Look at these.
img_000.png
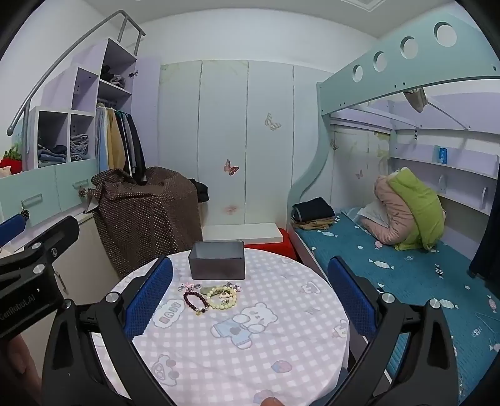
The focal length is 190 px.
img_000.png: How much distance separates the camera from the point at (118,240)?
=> 87 centimeters
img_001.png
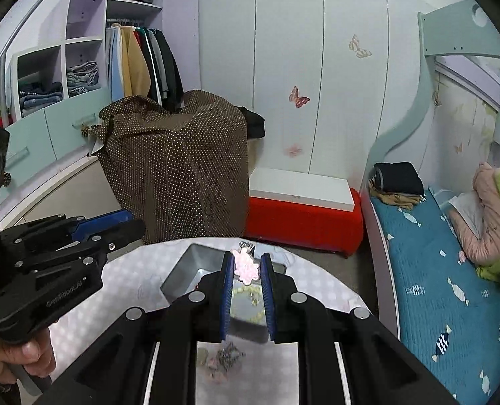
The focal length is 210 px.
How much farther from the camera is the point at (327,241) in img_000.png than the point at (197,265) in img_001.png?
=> 92 centimeters
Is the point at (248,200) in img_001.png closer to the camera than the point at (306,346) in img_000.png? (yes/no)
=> No
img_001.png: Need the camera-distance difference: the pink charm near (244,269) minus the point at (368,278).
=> -91 centimeters
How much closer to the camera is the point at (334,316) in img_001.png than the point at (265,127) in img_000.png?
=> 142 centimeters
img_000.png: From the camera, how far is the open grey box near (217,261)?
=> 45 centimeters
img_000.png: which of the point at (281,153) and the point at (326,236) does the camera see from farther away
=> The point at (281,153)
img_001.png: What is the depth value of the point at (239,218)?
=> 106 centimeters
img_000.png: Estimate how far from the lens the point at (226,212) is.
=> 165 centimeters
